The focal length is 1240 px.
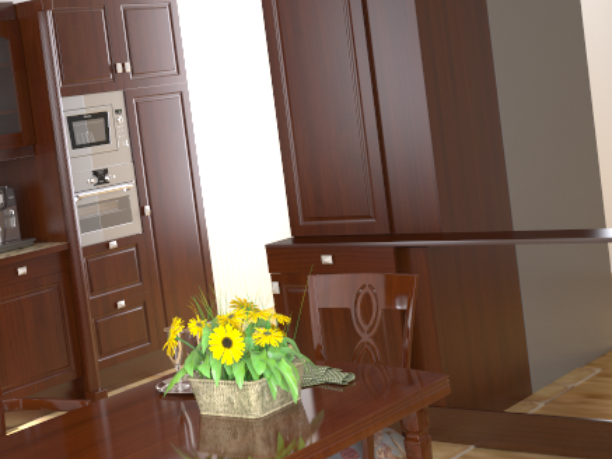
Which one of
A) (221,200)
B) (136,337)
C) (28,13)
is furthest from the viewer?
(221,200)

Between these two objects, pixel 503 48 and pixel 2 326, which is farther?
pixel 2 326

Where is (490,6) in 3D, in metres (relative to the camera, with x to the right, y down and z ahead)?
(0.78, -0.94, 5.26)

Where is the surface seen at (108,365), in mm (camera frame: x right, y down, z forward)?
(-1011, 697, 6316)

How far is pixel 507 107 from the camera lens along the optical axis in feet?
17.5

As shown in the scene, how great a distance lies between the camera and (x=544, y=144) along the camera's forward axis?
18.4 ft

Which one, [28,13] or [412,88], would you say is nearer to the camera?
[412,88]

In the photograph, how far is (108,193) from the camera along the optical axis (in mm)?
6350

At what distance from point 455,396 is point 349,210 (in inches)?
33.5

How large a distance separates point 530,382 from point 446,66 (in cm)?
143

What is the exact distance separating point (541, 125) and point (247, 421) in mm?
3285

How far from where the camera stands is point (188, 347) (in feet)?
9.67

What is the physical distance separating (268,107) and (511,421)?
4072 millimetres

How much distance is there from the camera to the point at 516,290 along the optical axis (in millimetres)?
5344

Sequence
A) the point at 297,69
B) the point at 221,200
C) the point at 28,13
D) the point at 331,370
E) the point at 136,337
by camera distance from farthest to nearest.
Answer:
the point at 221,200 → the point at 136,337 → the point at 28,13 → the point at 297,69 → the point at 331,370

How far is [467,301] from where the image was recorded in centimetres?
502

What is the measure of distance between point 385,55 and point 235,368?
251 centimetres

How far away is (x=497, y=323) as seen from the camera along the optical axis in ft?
17.1

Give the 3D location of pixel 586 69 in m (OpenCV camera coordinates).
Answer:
(1.33, -0.77, 5.98)

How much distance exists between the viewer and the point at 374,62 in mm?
4936

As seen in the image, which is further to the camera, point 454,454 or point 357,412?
point 454,454

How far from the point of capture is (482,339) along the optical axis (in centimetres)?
510

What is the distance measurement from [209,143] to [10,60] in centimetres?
205
